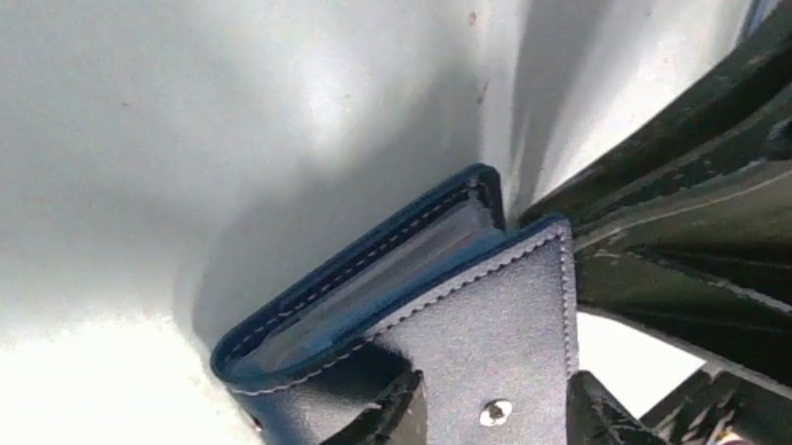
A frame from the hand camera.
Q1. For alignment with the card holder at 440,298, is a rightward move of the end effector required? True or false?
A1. false

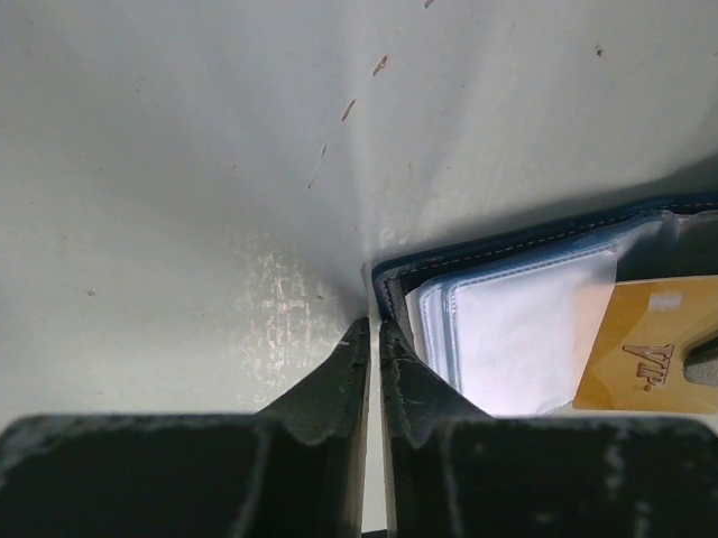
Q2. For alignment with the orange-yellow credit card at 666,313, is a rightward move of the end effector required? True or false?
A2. true

